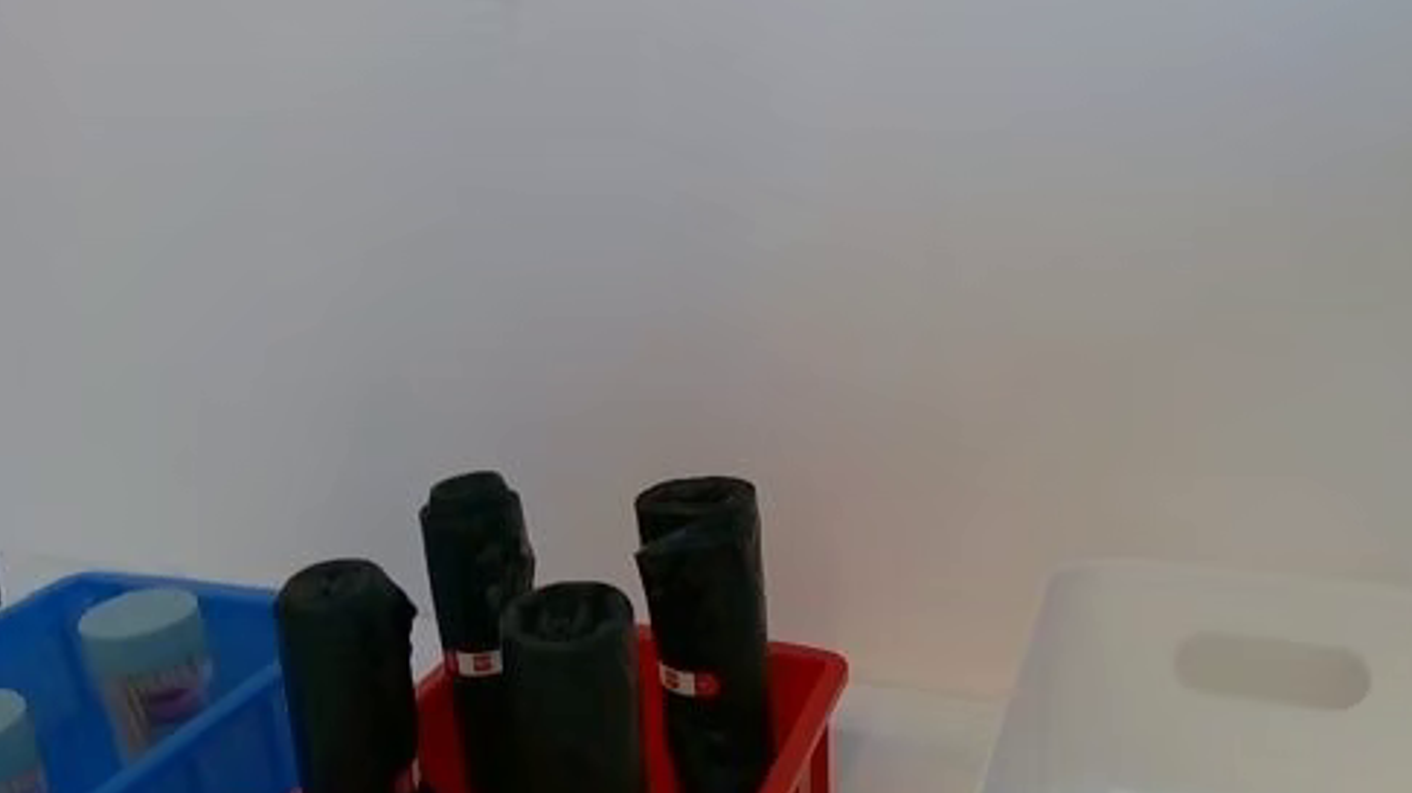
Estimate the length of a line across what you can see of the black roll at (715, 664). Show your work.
Actual span ≈ 4.3 cm
Edges: (659, 668), (766, 661)
Span in the image = √((766 - 659)² + (668 - 661)²) = 107 px
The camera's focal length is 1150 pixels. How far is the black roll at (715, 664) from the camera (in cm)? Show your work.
Distance from the camera = focal length · actual span / span in the image = 1150 · 4.3 / 107 = 46.2 cm
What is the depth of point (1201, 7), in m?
0.463
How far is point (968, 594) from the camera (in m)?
0.591
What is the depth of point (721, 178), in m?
0.547
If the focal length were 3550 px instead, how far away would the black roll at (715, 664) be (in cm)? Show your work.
Distance from the camera = focal length · actual span / span in the image = 3550 · 4.3 / 107 = 142.7 cm
